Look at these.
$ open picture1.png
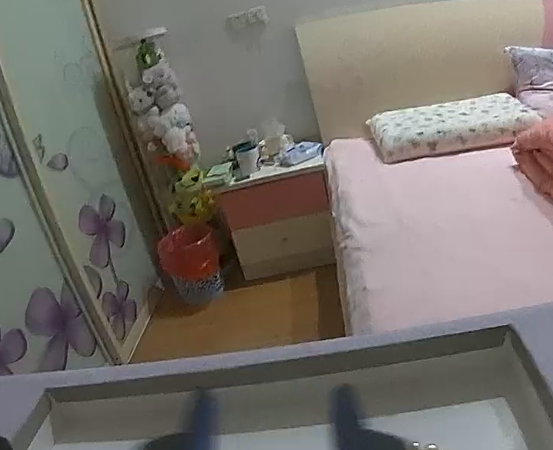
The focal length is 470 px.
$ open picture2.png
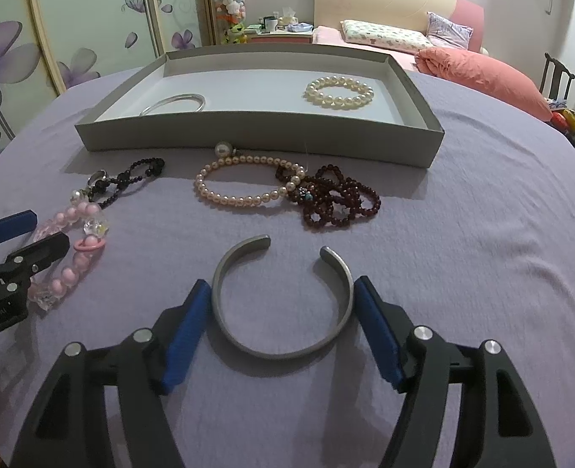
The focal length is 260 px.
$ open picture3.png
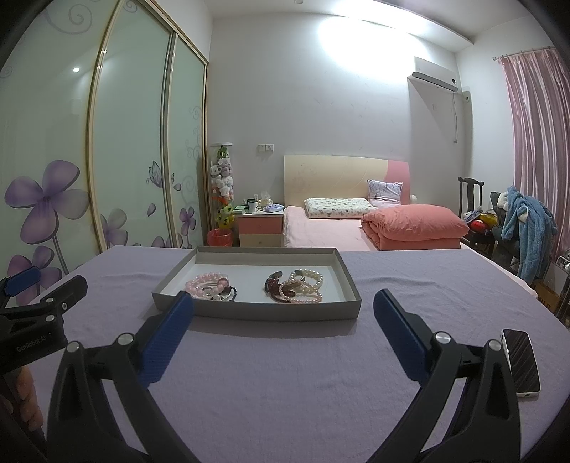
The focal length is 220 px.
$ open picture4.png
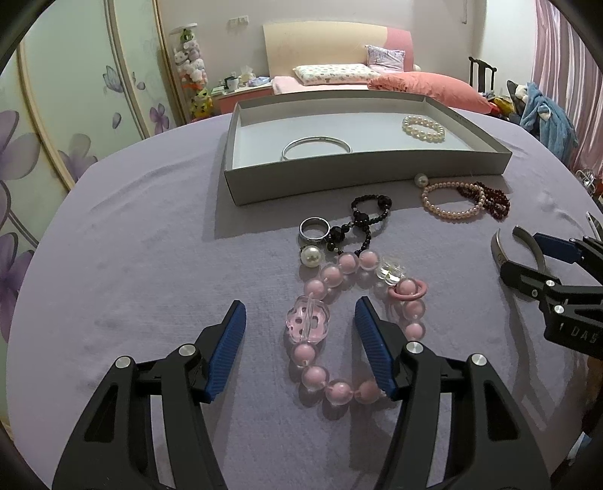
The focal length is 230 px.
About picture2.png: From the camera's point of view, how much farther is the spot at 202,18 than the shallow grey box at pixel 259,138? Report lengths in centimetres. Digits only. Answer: 127
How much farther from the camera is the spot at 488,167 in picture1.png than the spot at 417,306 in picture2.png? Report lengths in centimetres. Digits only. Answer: 131
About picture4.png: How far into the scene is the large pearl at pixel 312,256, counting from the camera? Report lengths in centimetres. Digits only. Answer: 14
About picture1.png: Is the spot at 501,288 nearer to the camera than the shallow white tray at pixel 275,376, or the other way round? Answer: shallow white tray at pixel 275,376
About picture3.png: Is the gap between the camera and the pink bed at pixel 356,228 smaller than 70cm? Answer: no
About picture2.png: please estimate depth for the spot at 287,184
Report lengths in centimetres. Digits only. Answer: 15
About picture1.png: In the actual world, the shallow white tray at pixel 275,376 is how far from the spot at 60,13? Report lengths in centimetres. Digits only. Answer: 195
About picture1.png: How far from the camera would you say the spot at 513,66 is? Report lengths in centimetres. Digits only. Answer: 182
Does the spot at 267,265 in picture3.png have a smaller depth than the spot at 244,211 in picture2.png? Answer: no
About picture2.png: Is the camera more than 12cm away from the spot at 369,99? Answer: yes
